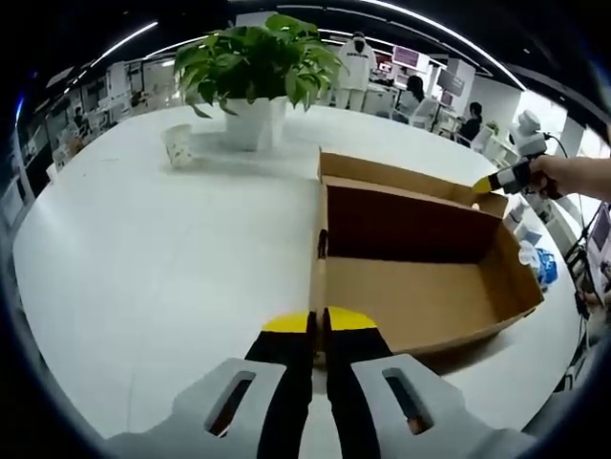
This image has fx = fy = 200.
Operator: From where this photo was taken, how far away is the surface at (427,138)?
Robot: 29.8in.
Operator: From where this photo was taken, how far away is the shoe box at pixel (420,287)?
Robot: 8.4in.
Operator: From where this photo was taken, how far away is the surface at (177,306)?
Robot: 6.7in.
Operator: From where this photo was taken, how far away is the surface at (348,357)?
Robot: 2.6in.
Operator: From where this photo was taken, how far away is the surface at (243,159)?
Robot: 15.7in.
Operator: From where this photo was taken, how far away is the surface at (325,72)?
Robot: 14.6in.
